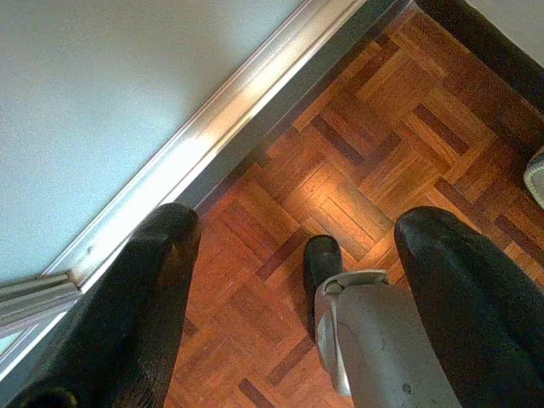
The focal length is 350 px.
Input: Please tell me the depth of the surface at (90, 301) as seen from the camera. Measure in millimeters.
Output: 61
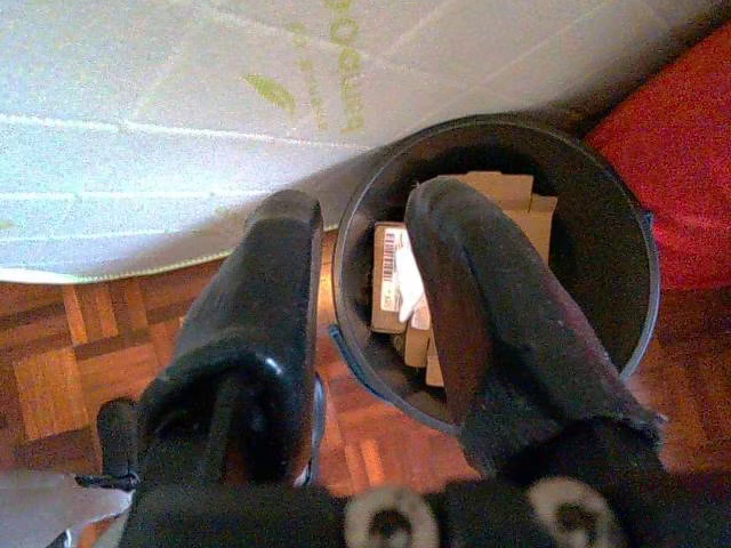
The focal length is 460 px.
Input: Please tell me the depth of the surface at (348, 119) as seen from the camera. Measure in millimeters.
Output: 349
